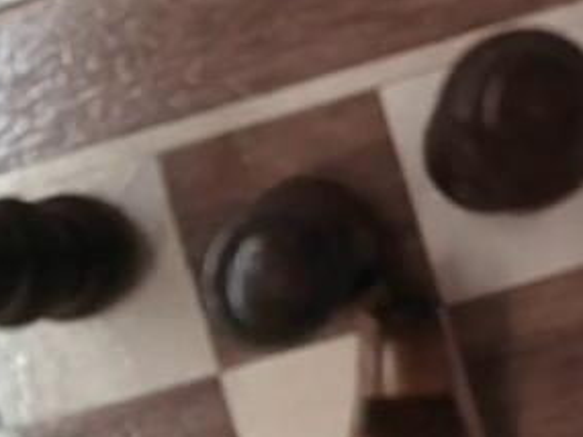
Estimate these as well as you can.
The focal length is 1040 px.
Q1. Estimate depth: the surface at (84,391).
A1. 0.139 meters

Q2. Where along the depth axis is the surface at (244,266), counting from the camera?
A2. 0.088 meters

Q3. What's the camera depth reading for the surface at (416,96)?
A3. 0.133 meters

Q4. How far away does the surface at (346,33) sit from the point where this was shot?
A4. 0.134 meters

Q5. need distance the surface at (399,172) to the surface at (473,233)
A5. 0.012 meters

